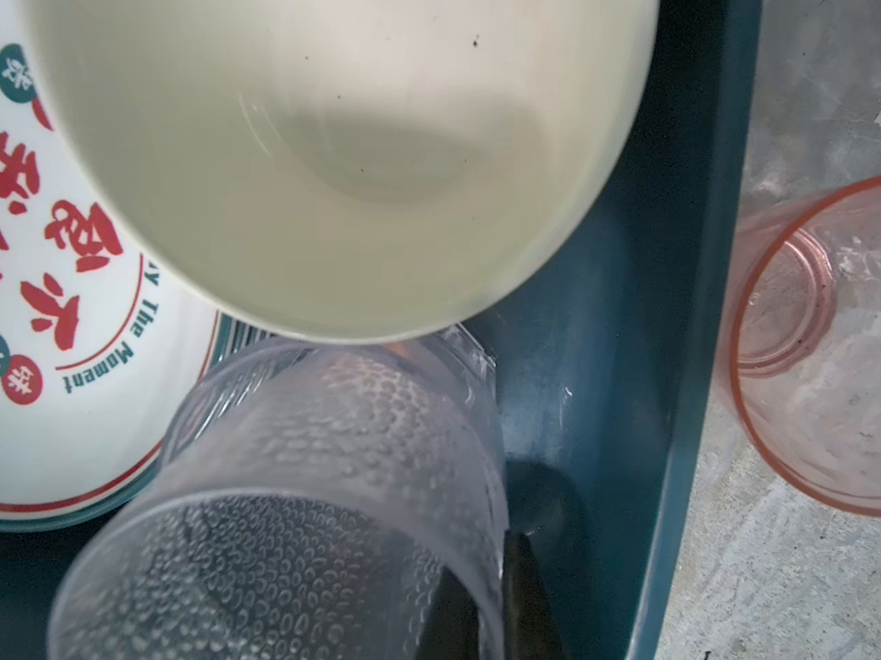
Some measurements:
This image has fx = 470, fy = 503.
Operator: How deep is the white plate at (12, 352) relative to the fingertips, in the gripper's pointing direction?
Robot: Along where the gripper points, the separation between its tips and the white plate at (12, 352) is 4 in.
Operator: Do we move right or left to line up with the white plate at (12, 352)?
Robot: With the gripper as reference, the white plate at (12, 352) sits to the left.
